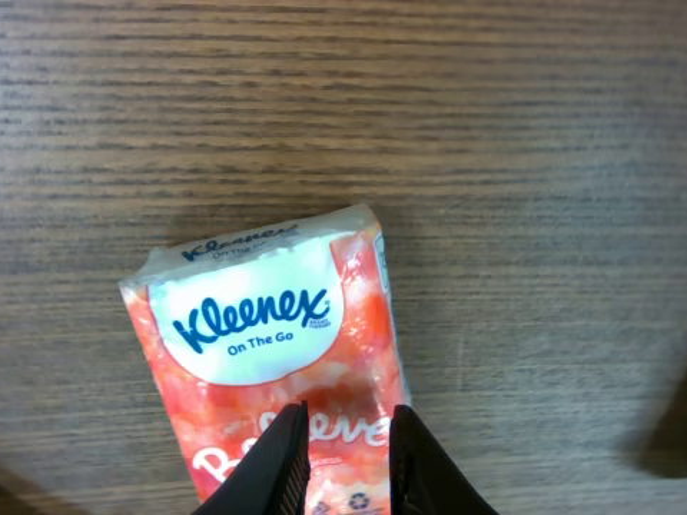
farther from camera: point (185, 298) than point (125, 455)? No.
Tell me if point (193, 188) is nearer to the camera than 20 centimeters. Yes.
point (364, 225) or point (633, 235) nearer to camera Point (364, 225).
